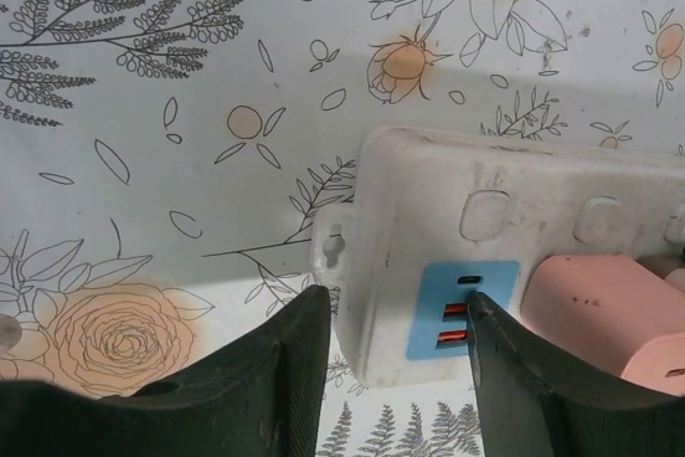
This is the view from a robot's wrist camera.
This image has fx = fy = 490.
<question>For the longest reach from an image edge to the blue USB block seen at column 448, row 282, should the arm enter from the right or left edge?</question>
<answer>Left.</answer>
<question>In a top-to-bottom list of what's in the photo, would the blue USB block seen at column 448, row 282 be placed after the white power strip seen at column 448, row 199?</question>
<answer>Yes.</answer>
